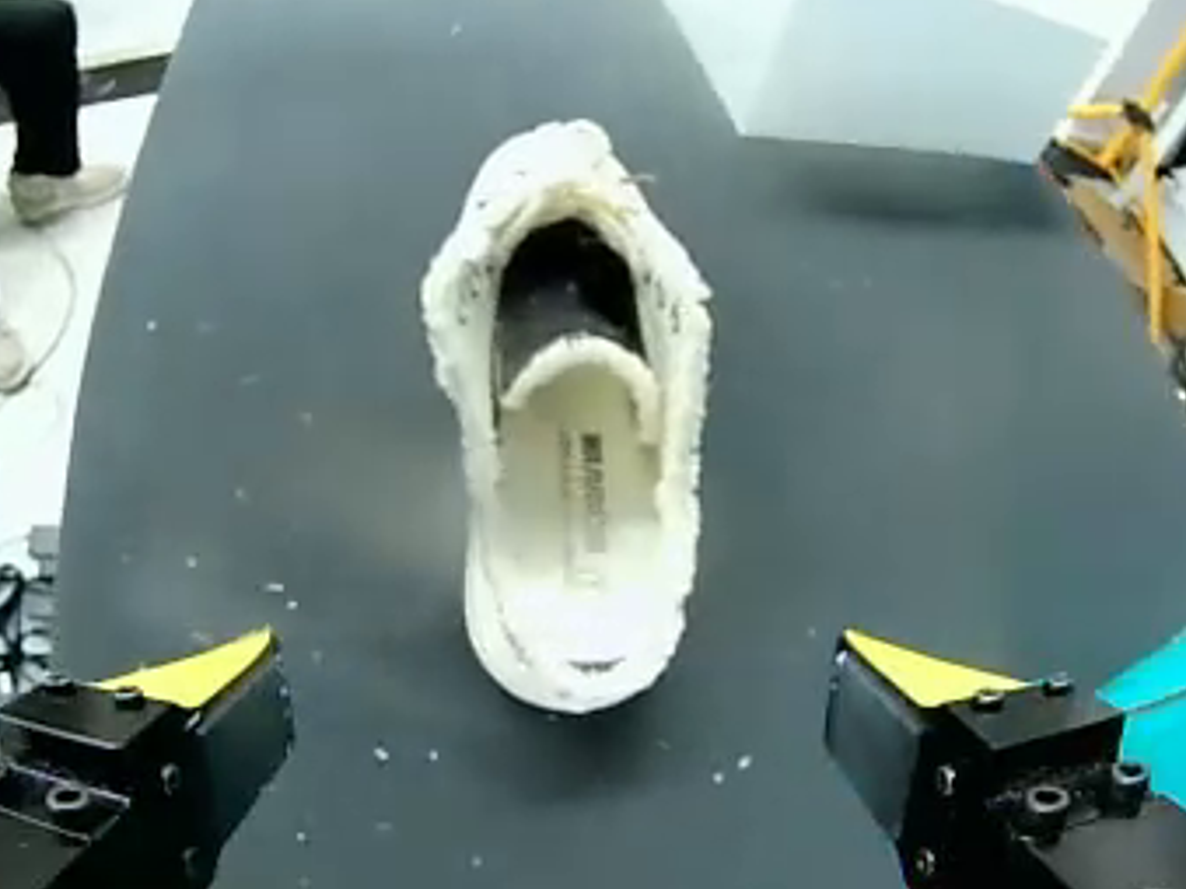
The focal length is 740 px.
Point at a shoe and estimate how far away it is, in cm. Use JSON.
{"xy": [568, 309], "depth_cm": 26.2}
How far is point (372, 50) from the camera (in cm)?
45.6
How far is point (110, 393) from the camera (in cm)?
29.6
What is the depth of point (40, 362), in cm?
103.8
